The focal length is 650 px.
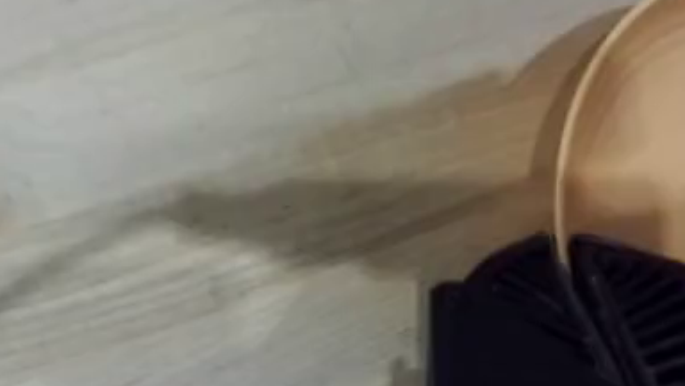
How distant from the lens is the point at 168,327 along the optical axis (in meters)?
0.221

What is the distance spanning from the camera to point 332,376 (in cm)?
22.1

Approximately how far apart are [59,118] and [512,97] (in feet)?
0.513

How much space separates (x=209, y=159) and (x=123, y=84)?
3.8cm

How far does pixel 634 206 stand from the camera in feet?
0.726

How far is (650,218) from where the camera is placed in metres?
0.221

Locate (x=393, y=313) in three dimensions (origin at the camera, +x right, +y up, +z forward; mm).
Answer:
(18, -42, 224)

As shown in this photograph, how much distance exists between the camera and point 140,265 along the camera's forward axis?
22.4cm

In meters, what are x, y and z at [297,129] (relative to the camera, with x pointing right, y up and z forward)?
(-0.015, 0.022, 0.232)

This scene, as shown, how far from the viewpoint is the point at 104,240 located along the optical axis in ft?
0.736

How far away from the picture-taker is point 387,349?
0.730ft

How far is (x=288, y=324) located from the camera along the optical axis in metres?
0.222

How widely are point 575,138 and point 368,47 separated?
80 millimetres

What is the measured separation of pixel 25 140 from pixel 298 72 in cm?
9.2

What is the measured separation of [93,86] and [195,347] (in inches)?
3.69

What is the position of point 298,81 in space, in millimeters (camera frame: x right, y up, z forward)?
(-15, 39, 234)

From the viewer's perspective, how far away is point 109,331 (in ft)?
0.723

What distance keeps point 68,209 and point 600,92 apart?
0.184 m
